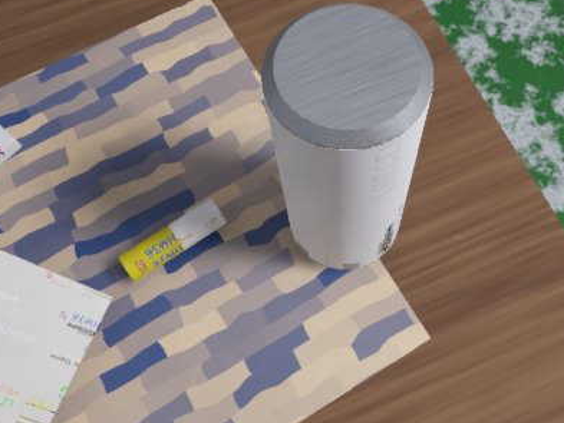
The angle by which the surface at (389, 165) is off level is 90°.
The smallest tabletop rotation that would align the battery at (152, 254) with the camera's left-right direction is 34°.
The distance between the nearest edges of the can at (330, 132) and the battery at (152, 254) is 3.0 cm.
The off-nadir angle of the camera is 22°.
